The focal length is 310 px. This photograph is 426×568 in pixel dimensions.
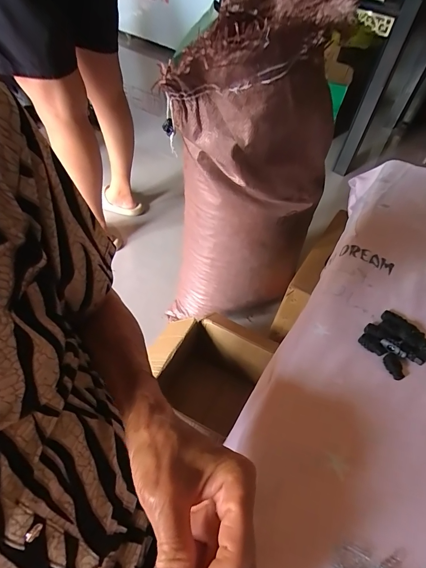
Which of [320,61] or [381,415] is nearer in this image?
[381,415]

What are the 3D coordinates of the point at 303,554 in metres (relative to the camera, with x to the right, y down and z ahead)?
(0.069, 0.205, 0.216)

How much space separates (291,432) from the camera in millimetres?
278

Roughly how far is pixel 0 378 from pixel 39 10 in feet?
2.388

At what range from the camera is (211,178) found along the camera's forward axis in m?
0.626

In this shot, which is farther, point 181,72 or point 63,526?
point 181,72

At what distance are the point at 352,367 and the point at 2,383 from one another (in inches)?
12.67

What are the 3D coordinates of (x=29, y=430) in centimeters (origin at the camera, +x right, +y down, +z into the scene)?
(-14.8, 11.9, 24.3)

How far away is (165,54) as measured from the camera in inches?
84.59

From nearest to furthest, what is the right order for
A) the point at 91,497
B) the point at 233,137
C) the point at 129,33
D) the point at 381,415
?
the point at 91,497, the point at 381,415, the point at 233,137, the point at 129,33

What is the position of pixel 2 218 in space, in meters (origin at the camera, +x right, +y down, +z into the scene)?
(-0.136, -0.041, 0.206)

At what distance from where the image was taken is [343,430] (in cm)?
27.7

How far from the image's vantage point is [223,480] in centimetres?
17.7

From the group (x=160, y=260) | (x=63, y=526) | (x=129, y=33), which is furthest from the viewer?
(x=129, y=33)

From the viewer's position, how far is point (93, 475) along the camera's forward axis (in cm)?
26.8

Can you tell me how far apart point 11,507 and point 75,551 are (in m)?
0.070

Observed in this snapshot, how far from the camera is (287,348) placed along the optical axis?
1.103ft

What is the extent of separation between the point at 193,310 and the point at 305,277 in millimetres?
362

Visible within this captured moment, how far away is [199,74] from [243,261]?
0.425m

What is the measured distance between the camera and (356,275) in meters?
0.414

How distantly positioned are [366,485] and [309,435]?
58mm

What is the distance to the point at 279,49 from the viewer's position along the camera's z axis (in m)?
0.445

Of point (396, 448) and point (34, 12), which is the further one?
point (34, 12)
